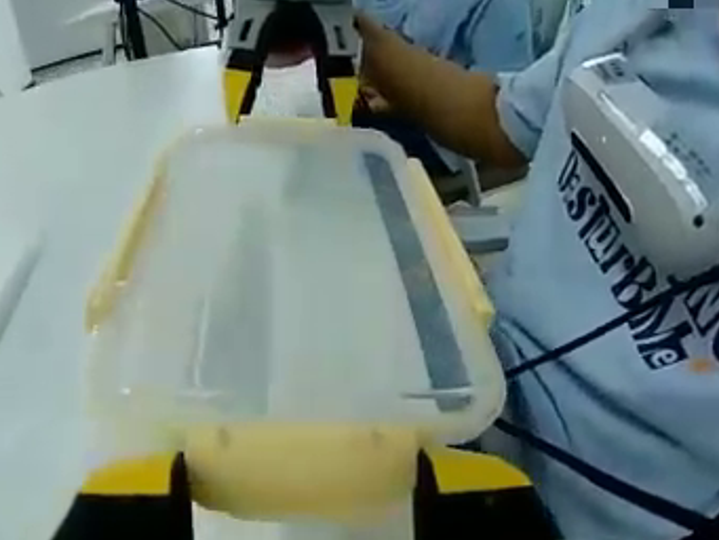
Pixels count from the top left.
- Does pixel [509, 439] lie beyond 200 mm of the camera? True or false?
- true
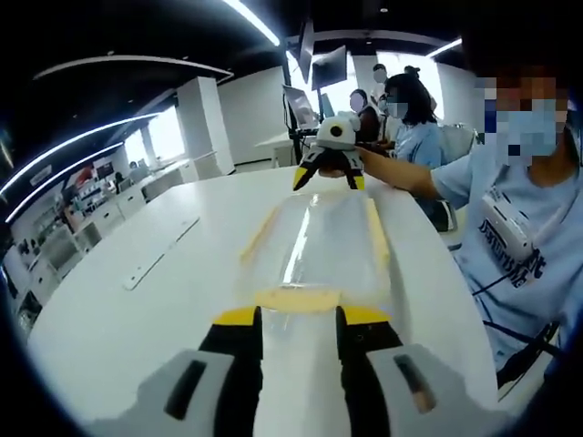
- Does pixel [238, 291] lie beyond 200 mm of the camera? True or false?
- true
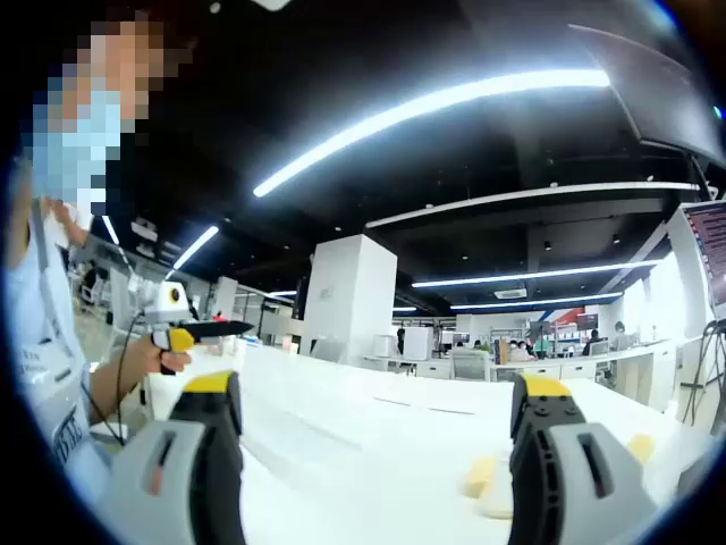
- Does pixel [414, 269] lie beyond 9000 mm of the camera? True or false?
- false
